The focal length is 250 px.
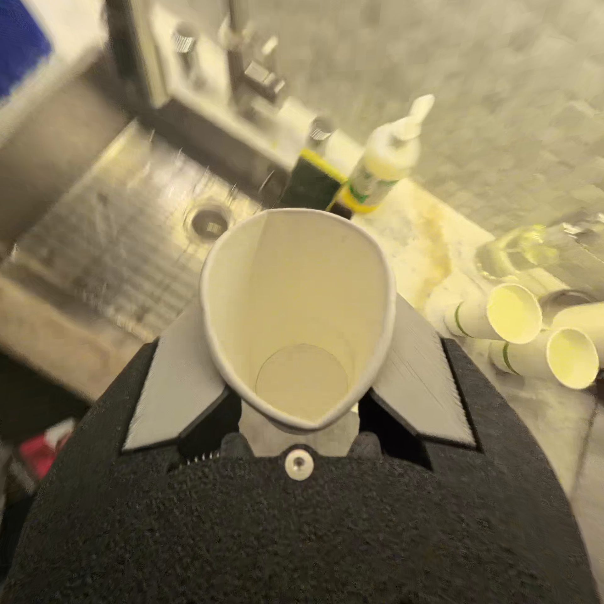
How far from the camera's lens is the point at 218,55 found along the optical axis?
48.8cm

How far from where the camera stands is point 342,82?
0.42 meters

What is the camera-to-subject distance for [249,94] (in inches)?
16.61

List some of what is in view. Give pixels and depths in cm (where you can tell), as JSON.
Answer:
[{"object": "white paper cup", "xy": [294, 294], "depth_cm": 15.4}, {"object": "steel sink", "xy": [108, 209], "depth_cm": 58.2}, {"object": "glass bottle", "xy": [510, 251]}]

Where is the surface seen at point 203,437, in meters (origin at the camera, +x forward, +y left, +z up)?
(0.065, 0.025, -0.034)

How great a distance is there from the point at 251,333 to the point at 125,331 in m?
0.54

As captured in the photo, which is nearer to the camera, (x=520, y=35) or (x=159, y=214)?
(x=520, y=35)

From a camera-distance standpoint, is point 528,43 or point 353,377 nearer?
point 353,377

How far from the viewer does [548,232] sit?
0.38 m

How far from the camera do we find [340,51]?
1.244 ft

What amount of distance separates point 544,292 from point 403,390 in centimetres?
64.1

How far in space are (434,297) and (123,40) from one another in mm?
514

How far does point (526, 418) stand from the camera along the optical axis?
0.46 metres

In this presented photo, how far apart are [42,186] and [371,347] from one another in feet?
2.45

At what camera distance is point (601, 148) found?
31.7 cm

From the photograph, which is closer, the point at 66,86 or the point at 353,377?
the point at 353,377

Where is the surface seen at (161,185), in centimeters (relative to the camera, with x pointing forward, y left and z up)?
(61.0, 33.8, 28.0)

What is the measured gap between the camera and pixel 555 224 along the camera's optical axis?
377 mm
